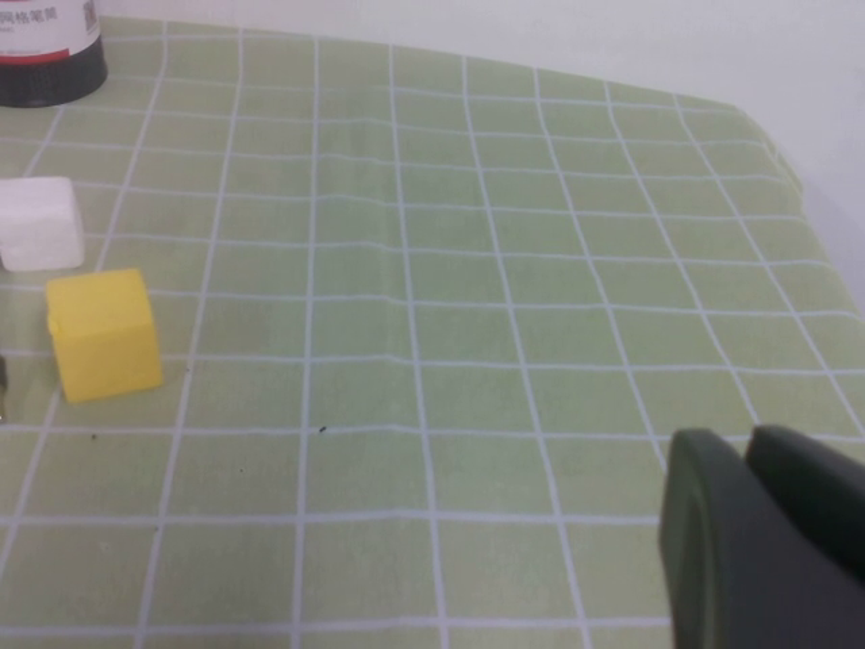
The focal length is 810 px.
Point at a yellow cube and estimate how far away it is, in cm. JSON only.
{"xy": [100, 317], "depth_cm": 30.9}
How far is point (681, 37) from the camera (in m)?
0.571
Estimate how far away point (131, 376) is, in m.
0.324
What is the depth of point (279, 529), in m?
0.292
